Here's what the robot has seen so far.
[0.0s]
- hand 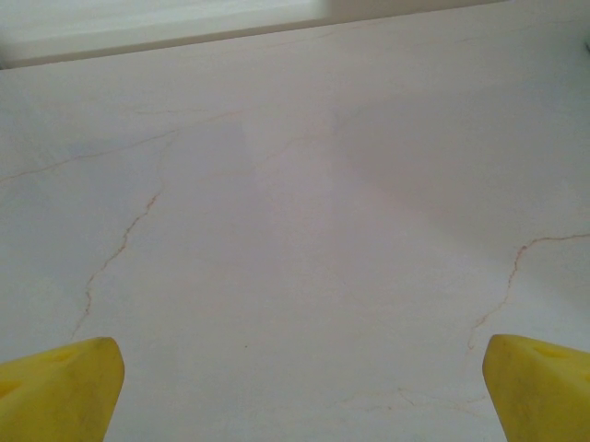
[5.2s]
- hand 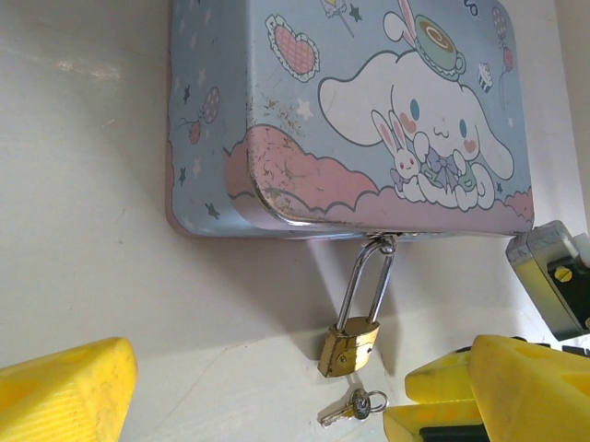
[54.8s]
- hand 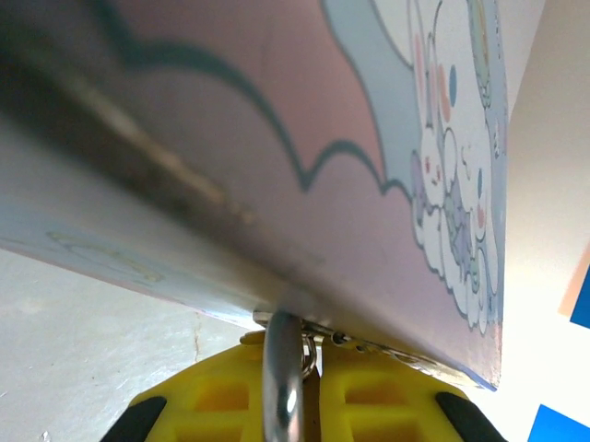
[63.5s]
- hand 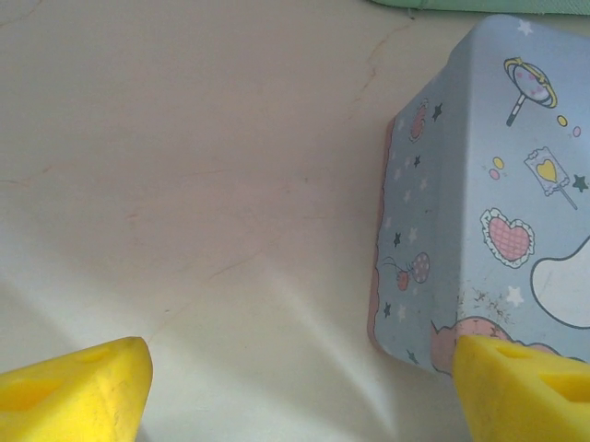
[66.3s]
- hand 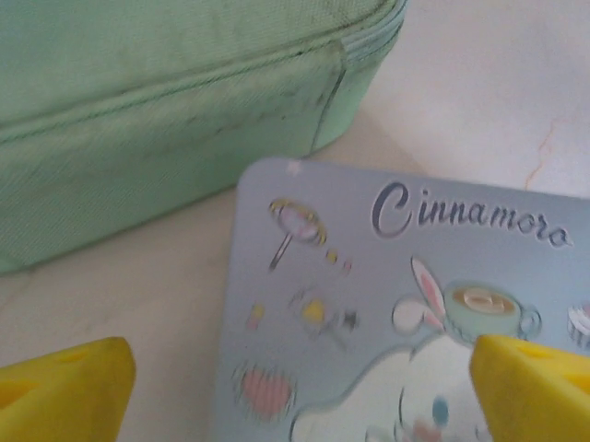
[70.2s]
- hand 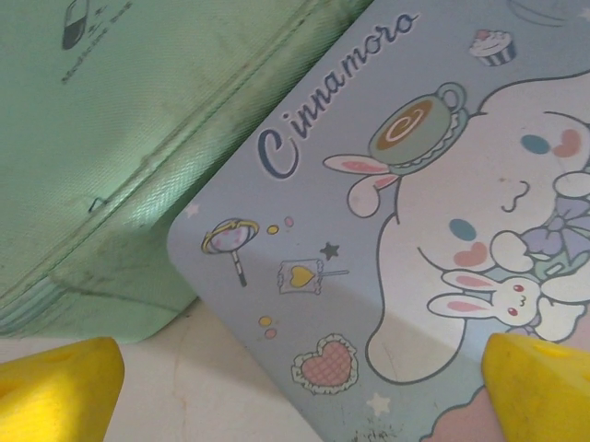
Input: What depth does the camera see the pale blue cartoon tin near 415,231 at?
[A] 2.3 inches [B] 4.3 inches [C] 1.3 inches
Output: B
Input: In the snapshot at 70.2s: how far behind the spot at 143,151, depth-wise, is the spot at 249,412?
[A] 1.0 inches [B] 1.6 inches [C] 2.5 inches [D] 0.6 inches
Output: B
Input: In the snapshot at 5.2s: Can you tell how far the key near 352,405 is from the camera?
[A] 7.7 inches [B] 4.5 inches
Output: A
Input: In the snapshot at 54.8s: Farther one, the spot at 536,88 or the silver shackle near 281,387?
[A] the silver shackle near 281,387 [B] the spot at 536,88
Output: B
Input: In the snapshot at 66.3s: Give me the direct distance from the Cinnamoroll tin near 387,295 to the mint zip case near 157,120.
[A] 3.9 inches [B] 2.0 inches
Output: A
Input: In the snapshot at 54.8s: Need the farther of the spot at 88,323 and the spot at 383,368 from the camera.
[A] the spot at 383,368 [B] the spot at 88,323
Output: B
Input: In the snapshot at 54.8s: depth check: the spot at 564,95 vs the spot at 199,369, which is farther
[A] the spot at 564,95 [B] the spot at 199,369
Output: A
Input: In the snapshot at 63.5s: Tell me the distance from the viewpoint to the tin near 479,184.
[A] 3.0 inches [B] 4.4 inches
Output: B
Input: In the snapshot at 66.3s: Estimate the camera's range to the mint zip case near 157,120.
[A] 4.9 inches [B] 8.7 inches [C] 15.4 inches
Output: A
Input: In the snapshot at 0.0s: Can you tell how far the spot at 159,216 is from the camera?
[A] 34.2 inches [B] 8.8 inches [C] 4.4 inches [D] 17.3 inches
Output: B
